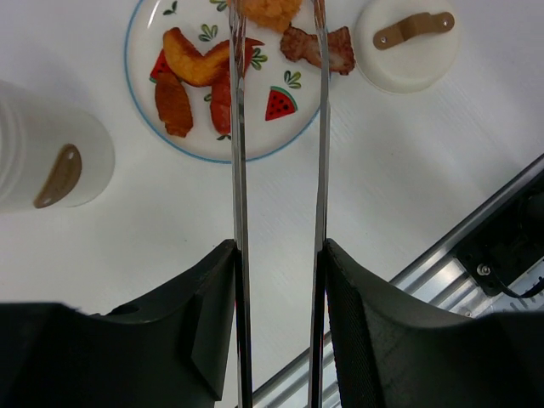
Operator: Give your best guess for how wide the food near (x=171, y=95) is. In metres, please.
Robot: 0.032 m
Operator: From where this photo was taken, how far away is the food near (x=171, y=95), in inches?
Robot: 12.8 in
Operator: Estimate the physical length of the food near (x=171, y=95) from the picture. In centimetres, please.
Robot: 6.4 cm
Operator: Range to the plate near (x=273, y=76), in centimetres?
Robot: 34.3 cm
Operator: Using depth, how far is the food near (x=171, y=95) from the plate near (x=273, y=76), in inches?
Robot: 4.1 in
